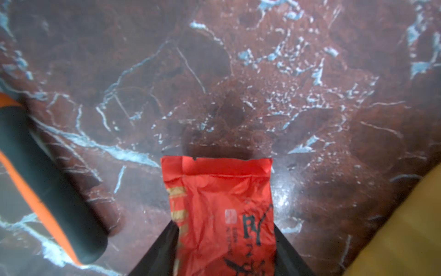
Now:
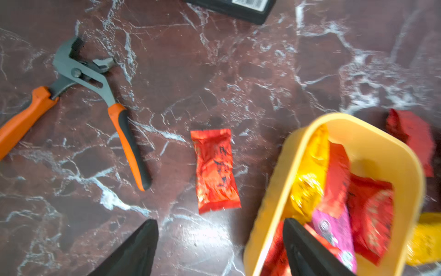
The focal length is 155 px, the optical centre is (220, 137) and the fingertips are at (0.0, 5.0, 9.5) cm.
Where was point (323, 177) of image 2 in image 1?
out of view
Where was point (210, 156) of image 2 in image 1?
[217, 244]
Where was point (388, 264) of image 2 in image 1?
out of view
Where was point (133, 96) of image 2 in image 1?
[27, 67]
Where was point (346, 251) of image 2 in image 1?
out of view
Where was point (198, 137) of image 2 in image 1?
[182, 177]
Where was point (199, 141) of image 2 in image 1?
[184, 185]
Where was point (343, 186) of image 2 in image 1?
out of view
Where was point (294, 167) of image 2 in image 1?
out of view
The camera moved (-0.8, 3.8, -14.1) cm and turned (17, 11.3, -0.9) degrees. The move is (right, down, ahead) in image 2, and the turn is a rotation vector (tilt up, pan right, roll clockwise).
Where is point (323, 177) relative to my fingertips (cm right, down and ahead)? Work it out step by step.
Match in image 1: out of view, so can't triangulate
Depth ≈ 16.9 cm
Right of the camera ≈ 11.3 cm
Down from the camera ≈ 4.1 cm
Offset = (right, down, depth) - fingertips = (11.3, 4.1, 16.9) - (0.0, 5.0, 9.5) = (11.3, -0.9, 7.4) cm
Between the fingers? no
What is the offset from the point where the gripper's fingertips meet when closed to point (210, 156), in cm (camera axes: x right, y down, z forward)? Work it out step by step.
Match in image 1: (217, 244)
Lens distortion: small
Corrected for the turn = (217, 244) rotated by (-17, -11.3, 0.9) degrees = (177, 338)
Disparity in y = 338 - 156 = 182 px
Pixels from centre = 338 - 137 = 201 px
Depth = (focal length · move down - pixels from centre · move ahead) / disparity = (155 · 3.8 - 201 · (-14.1)) / 182 = (589 - (-2834.1)) / 182 = 3423.1 / 182 = 18.8 cm
Right of the camera ≈ -1.1 cm
Down from the camera ≈ 2.2 cm
Offset = (right, down, depth) - fingertips = (-1.1, 2.2, 18.8) - (0.0, 5.0, 9.5) = (-1.1, -2.8, 9.3) cm
Between the fingers? no
